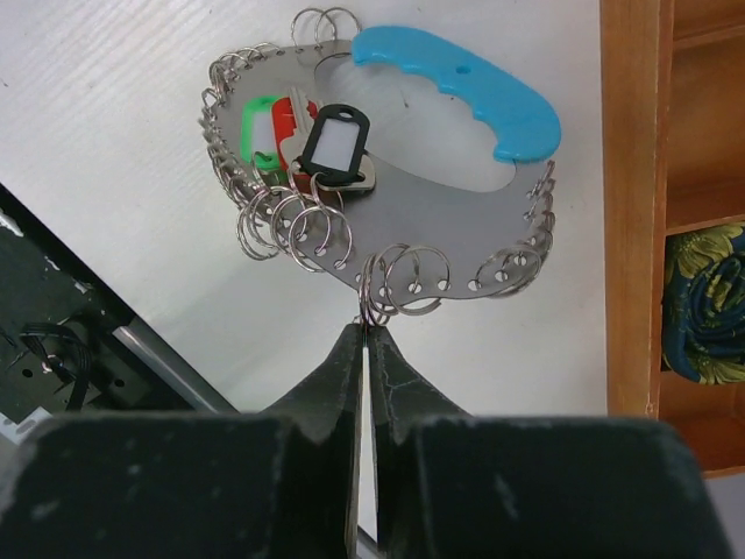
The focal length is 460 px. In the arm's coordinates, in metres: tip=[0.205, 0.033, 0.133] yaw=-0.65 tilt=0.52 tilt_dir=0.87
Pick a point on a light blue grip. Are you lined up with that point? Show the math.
Light blue grip: at (520, 117)
Where the gripper would land: (361, 231)
Gap right in the picture ≈ 0.062 m
Gap up in the picture ≈ 0.066 m
Picture right, in the arm's axes = (cos(yaw), sin(yaw)) = (cos(-0.65), sin(-0.65)) = (0.796, -0.605)
Picture up, in the arm's axes = (-sin(yaw), cos(yaw)) = (0.605, 0.796)
Move = gap right * picture right + gap up * picture up = 0.062 * (0.796, -0.605) + 0.066 * (0.605, 0.796) = (0.089, 0.015) m
New position = tip + move = (0.205, 0.033) + (0.089, 0.015) = (0.294, 0.048) m
Distance to move = sqrt(0.089^2 + 0.015^2) = 0.090 m
Lined up (within 0.02 m)? 0.090 >= 0.02, so no
